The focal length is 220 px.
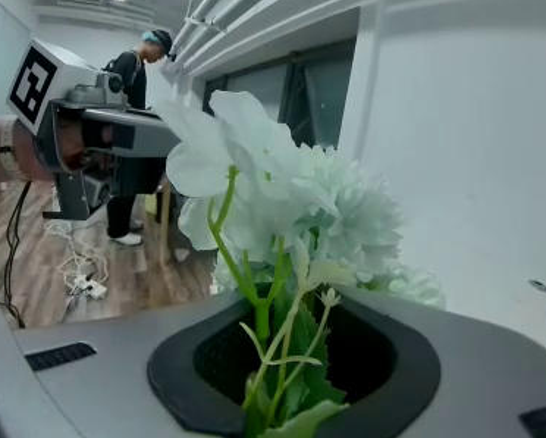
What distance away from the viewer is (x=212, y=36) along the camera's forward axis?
184.9cm

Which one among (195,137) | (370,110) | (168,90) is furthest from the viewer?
(168,90)

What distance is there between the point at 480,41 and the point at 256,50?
71.52 inches

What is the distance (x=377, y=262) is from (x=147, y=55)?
2.057 metres

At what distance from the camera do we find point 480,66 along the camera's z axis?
17.95 inches

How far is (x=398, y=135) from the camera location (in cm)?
79.5

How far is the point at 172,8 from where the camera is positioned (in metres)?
2.686

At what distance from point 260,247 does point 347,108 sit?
1059mm

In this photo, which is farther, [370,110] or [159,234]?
[159,234]

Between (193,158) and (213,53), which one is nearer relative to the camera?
(193,158)

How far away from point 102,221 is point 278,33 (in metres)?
2.280

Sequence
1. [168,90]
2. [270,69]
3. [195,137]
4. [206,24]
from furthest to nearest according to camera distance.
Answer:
[168,90], [270,69], [206,24], [195,137]

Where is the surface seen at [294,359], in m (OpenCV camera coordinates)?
(0.008, 0.063, 0.095)

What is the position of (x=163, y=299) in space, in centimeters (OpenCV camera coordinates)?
(-65.8, 49.6, 130.5)

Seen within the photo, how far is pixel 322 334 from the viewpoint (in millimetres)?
99

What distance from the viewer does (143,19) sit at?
260.0 centimetres

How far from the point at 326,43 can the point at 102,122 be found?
1702 millimetres

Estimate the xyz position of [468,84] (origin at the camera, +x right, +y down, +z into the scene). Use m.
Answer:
(0.695, -0.447, 0.511)

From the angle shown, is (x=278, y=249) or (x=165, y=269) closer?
(x=278, y=249)

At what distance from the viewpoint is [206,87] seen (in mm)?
3392

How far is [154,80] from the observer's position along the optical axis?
351.3 centimetres

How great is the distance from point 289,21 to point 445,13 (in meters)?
1.119

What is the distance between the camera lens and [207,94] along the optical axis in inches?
133.01
